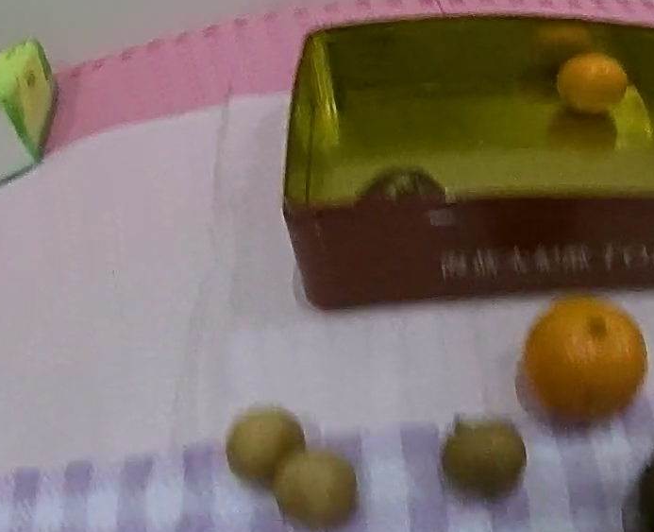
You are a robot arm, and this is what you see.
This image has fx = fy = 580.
Relative to the camera, the surface at <8, 291> sits at a depth of 11 inches.
The 3D distance between the surface at <540, 509> and the surface at <587, 153> comes to 8 inches.
From the lens, the surface at <319, 166> is about 12 inches away.
From the viewpoint of this photo, the surface at <540, 509> is 6 inches away.
The depth of the surface at <587, 153> is 11 inches.
The vector from the surface at <319, 166> to the surface at <499, 111> has a length of 4 inches.
Of the surface at <91, 351> and the surface at <499, 111>, the one farther from the camera is the surface at <499, 111>.
